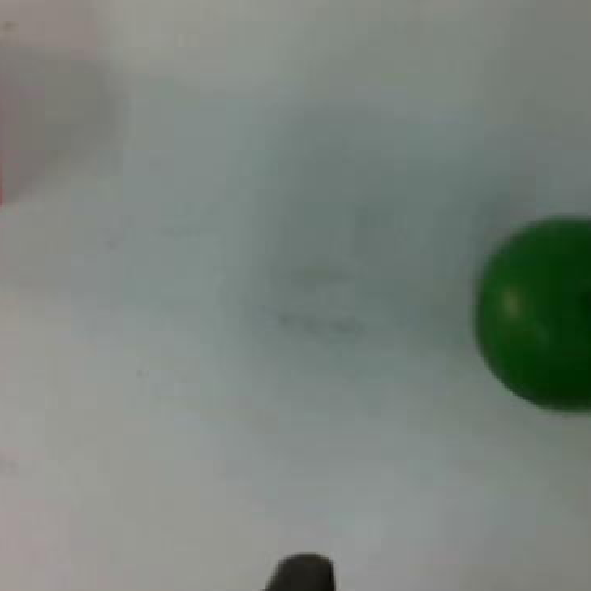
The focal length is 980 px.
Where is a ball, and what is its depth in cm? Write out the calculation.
Position in the image: (574, 312)
Edges: (574, 218), (574, 410)
Apparent size = 410 - 218 = 192 px
True size ~ 4.4 cm
Distance from the camera = focal length * true size / apparent size = 980 * 4.4 / 192 = 22.5 cm
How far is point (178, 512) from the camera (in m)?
0.249
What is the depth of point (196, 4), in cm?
26.4
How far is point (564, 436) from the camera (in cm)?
24.7
